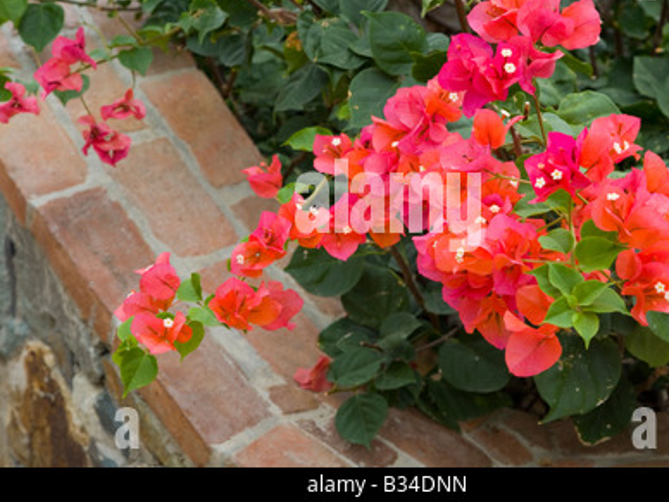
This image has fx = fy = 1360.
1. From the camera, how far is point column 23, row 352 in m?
1.43 meters
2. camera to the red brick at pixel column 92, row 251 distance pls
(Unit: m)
1.22 meters
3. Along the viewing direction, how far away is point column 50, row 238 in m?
1.23 meters
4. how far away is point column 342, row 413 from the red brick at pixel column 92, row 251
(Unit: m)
0.28 meters
